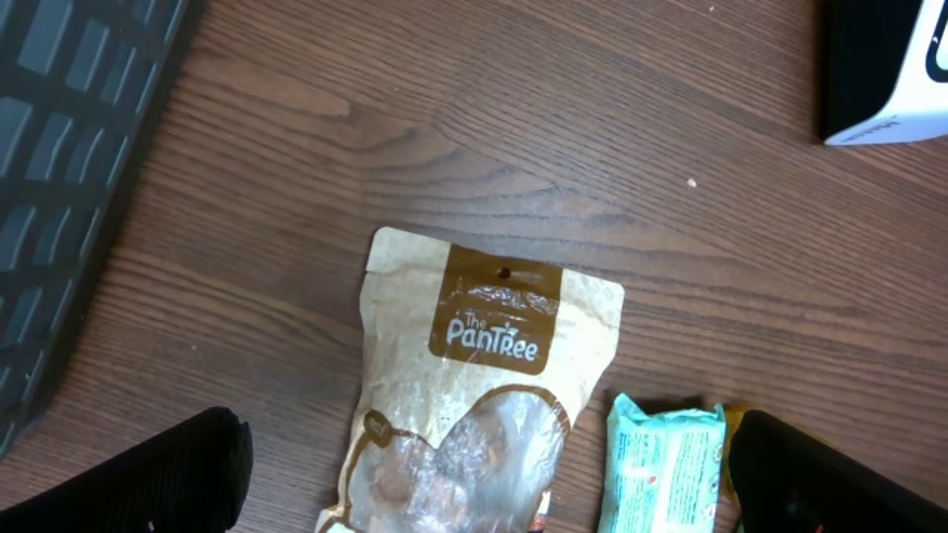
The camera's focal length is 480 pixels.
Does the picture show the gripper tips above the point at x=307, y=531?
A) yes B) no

A

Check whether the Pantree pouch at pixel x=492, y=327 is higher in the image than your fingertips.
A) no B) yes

B

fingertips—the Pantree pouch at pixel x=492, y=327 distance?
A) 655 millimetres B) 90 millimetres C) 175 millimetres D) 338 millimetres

C

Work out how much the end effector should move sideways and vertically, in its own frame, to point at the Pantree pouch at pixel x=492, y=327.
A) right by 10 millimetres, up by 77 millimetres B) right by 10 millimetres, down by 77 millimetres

B

